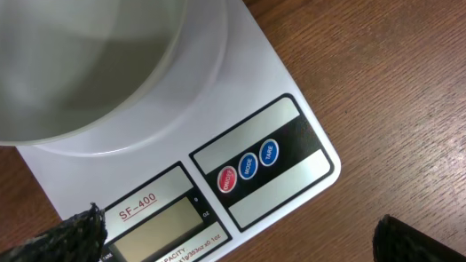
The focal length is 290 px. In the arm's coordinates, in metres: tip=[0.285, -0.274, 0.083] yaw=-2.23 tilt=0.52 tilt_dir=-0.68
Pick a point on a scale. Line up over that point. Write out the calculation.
Scale: pixel (201, 163)
Going straight down, the gripper lands at: (241, 193)
Offset right in the picture ≈ -0.023 m
Offset up in the picture ≈ 0.018 m
Picture right, in the arm's axes = (cos(yaw), sin(yaw)) = (cos(-2.23), sin(-2.23)) = (-0.612, -0.790)
Picture up, in the arm's axes = (-sin(yaw), cos(yaw)) = (0.790, -0.612)
Move = offset right · picture right + offset up · picture up = -0.023 · (-0.612, -0.790) + 0.018 · (0.790, -0.612) = (0.028, 0.007) m
New position = tip + move = (0.285, -0.274) + (0.028, 0.007) = (0.313, -0.267) m
Distance to move = √(0.028² + 0.007²) = 0.029 m
Lined up before moving (within 0.02 m)? 0.029 ≥ 0.02, so no
